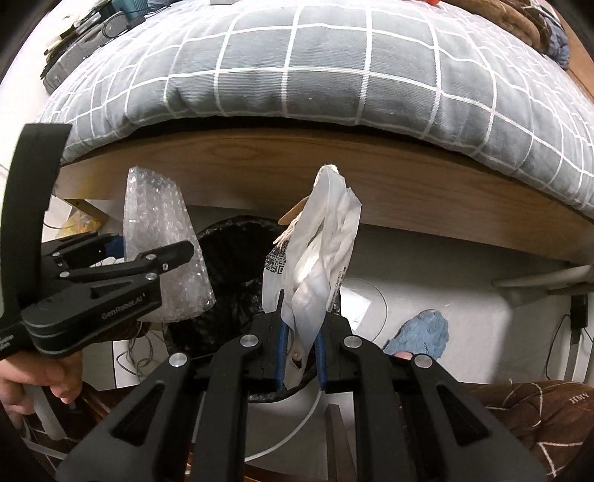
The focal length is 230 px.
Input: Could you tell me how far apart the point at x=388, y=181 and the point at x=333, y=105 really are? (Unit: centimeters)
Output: 11.4 cm
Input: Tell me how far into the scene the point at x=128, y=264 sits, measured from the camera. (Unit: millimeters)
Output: 105 mm
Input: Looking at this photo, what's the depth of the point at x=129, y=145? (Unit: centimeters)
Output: 20.5 cm
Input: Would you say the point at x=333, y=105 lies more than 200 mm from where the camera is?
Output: no
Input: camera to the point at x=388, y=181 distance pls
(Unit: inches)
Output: 8.4 in
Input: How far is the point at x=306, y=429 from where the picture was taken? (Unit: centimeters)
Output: 44.9 cm
